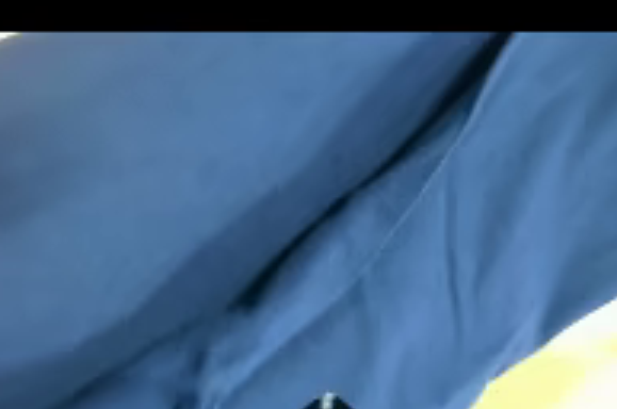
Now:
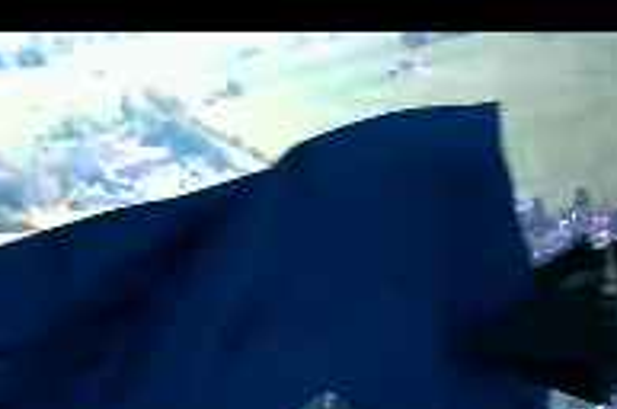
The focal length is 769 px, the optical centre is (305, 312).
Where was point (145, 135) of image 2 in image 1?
out of view
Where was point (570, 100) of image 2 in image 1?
out of view
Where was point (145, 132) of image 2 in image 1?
out of view
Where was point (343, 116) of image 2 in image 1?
out of view
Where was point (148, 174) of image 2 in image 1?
out of view
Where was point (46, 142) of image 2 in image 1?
out of view
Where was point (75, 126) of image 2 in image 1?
out of view
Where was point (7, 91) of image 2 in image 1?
out of view
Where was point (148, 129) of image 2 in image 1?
out of view
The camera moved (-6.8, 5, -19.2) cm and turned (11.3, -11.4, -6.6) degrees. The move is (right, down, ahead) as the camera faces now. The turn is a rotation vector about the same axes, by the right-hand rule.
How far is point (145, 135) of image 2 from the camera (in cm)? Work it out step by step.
Match in image 1: out of view, so can't triangulate
Depth by eye ≈ 34.4 cm
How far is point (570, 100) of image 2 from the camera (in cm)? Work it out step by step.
Match in image 1: out of view, so can't triangulate
Depth by eye ≈ 42.7 cm
